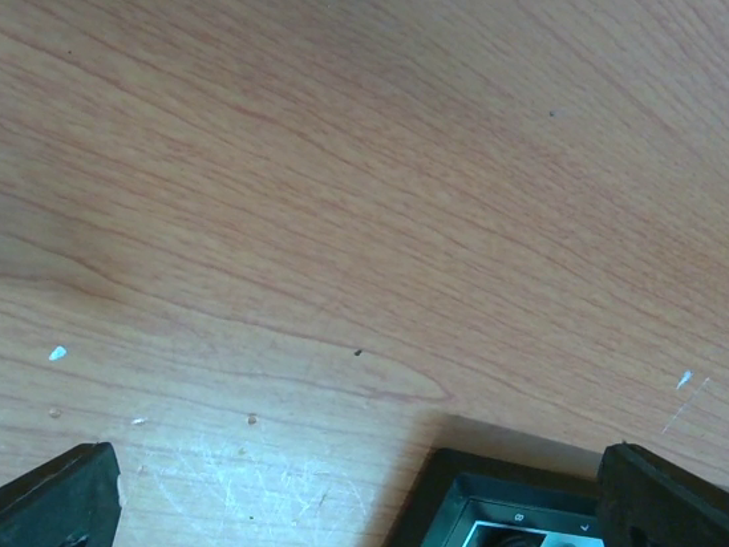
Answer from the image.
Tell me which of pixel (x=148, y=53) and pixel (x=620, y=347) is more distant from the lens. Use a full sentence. Between pixel (x=148, y=53) and pixel (x=620, y=347), the object deeper in the scene is pixel (x=620, y=347).
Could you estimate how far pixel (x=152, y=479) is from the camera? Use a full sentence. From the viewpoint of this photo, pixel (x=152, y=479) is 134mm away.
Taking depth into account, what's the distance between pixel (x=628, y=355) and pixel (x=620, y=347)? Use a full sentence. The direct distance between pixel (x=628, y=355) and pixel (x=620, y=347) works out to 6mm.
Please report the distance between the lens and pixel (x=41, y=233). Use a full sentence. Pixel (x=41, y=233) lies at roughly 110mm from the camera.
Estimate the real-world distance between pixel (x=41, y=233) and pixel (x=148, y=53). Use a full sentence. The segment joining pixel (x=41, y=233) and pixel (x=148, y=53) has a length of 44mm.
